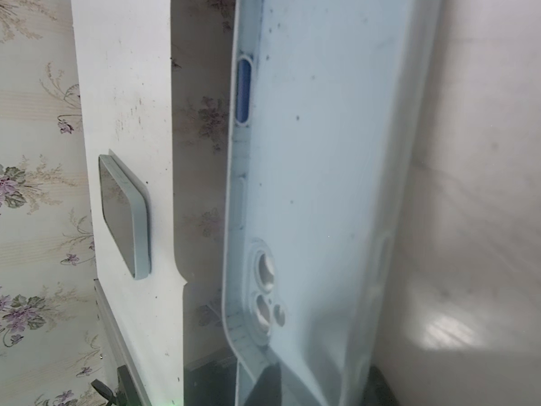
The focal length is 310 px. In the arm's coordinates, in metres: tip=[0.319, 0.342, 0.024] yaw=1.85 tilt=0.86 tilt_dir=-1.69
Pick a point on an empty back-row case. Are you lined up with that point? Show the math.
Empty back-row case: at (324, 150)
Spot straight below the gripper: (326, 373)
Offset right in the picture ~ -0.002 m
Offset up in the picture ~ 0.065 m
Picture right, in the arm's axes = (cos(yaw), sin(yaw)) = (cos(1.85), sin(1.85)) = (-0.276, 0.961)
Picture up, in the arm's axes = (-sin(yaw), cos(yaw)) = (-0.961, -0.276)
Move = offset right * picture right + offset up * picture up = -0.002 * (-0.276, 0.961) + 0.065 * (-0.961, -0.276) = (-0.062, -0.020) m
Target = tip + move = (0.319, 0.342) + (-0.062, -0.020) = (0.257, 0.322) m
Length of the move = sqrt((-0.062)**2 + (-0.020)**2) = 0.065 m
Lined up (within 0.02 m)? 0.065 >= 0.02, so no
